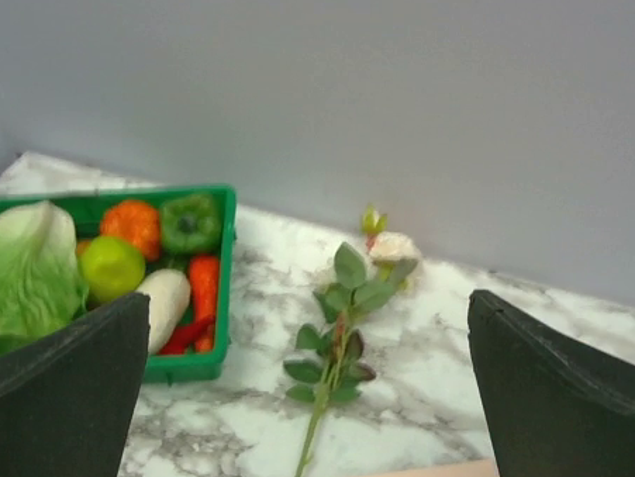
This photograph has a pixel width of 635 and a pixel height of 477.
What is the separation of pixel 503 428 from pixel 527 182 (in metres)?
0.483

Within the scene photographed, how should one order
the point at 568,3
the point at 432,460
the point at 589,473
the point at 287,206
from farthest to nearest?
the point at 287,206 > the point at 432,460 > the point at 568,3 > the point at 589,473

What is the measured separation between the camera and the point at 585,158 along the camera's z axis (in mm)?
515

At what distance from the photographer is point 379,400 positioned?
0.559m

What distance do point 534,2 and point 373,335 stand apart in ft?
1.189

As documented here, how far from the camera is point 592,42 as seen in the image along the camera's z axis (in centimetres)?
43.7

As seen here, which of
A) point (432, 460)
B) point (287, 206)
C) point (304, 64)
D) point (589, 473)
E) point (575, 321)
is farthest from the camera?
point (287, 206)

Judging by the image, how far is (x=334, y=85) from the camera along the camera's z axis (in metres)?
0.559

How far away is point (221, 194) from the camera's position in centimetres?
67.3

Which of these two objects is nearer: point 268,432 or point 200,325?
point 268,432

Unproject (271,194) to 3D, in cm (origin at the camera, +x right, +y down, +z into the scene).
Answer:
(-6.0, -5.7, 71.8)

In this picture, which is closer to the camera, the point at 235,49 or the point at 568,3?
the point at 568,3

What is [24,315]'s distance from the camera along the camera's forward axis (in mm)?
492

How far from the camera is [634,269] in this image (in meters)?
0.589

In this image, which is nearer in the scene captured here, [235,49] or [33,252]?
[33,252]

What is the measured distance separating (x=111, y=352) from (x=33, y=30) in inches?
26.20

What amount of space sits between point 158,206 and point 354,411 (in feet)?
1.096

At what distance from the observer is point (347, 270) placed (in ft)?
1.962

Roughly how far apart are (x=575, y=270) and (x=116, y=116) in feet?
1.949

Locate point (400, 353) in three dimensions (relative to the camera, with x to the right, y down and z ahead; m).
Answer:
(0.089, 0.124, 0.594)

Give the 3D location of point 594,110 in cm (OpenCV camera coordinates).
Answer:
(24.4, -11.3, 47.7)

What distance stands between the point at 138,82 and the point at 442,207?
38.7 cm

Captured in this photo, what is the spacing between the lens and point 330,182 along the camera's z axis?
26.07 inches
